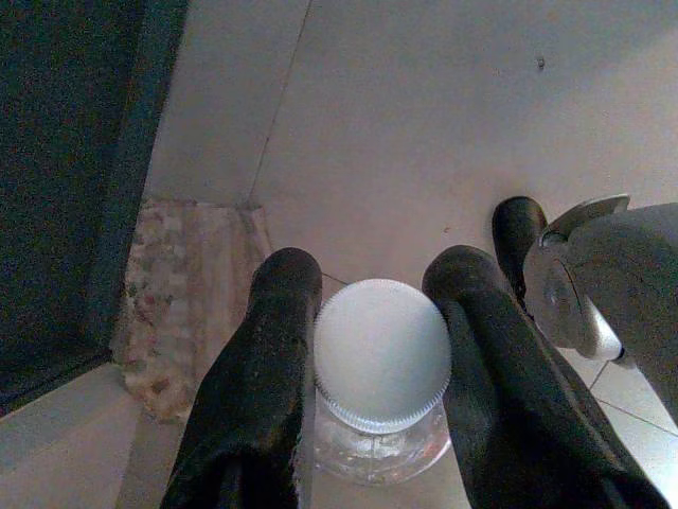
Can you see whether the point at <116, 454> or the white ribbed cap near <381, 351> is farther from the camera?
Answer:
The point at <116, 454>
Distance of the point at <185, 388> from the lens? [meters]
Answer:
0.645 m
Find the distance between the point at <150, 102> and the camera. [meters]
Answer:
0.599 m
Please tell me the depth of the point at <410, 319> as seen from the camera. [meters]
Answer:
0.081 m
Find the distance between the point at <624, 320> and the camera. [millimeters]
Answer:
197 mm
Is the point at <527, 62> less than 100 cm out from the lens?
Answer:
Yes
